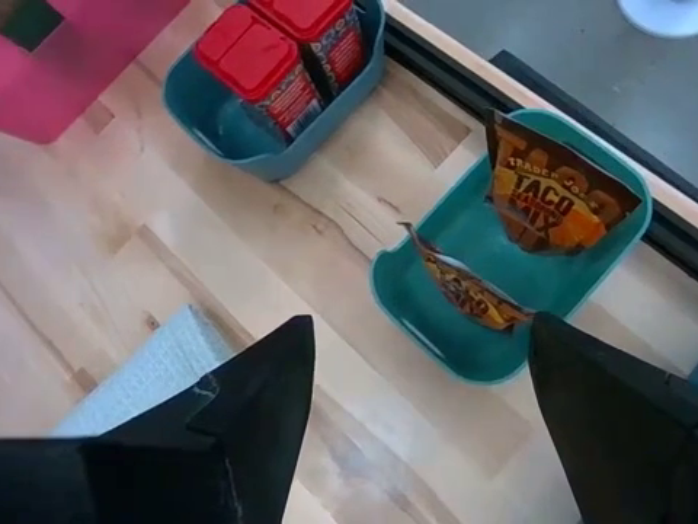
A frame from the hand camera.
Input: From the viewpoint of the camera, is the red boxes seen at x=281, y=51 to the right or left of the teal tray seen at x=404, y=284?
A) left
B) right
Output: A) left
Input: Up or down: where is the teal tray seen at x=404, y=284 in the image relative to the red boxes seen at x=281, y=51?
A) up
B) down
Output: B) down
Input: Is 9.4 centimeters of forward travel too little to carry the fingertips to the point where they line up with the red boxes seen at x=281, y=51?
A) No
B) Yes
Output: B) Yes
